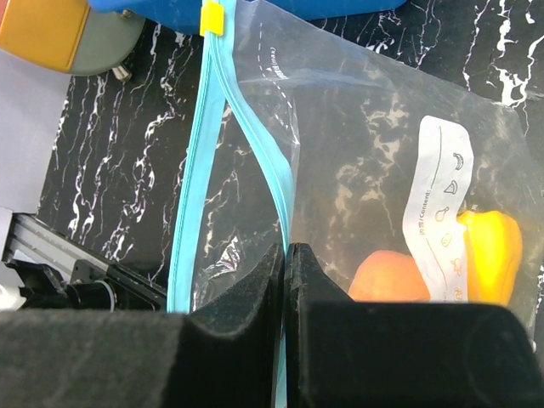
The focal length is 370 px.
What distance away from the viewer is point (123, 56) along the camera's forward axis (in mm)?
557

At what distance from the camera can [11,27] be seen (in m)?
0.450

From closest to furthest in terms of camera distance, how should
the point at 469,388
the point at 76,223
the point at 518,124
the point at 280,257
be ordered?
the point at 469,388 → the point at 280,257 → the point at 518,124 → the point at 76,223

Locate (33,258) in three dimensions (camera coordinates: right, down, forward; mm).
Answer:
(-426, 99, 699)

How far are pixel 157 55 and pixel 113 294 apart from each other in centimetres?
35.5

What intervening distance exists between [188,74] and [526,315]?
0.491 metres

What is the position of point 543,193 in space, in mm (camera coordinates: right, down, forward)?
(225, -9, 283)

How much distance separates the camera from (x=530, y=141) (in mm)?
292

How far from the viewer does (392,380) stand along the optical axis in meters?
0.029

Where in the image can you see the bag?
(354, 153)

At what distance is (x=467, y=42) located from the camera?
329 millimetres

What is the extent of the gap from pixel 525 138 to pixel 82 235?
0.624 m

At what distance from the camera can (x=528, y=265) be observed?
282mm

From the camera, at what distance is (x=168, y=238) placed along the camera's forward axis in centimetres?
51.4

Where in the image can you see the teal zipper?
(201, 153)

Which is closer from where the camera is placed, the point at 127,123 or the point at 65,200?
the point at 127,123

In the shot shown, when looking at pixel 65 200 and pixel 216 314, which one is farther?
pixel 65 200

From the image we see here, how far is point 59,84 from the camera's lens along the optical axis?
2.323 feet

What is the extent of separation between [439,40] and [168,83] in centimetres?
37.4

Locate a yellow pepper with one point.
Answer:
(490, 255)

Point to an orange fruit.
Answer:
[388,276]
